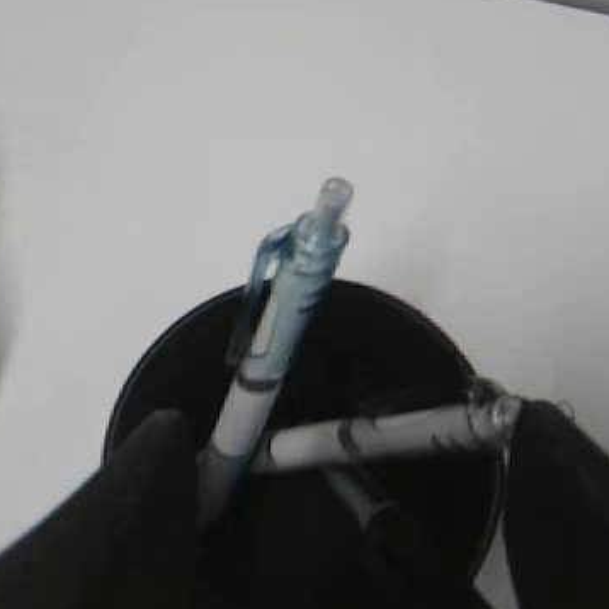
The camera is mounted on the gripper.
Question: What's the distance between the gripper's fingertips and the grey-white pen located at column 385, row 434? Roughly is fine. Tell me briefly.
Answer: roughly 2 inches

Question: Determine if the end effector, advanced 1.6 inches along its pointing direction, would still be short of the pale blue clip pen located at column 274, row 346. Yes or no?
Answer: Yes.

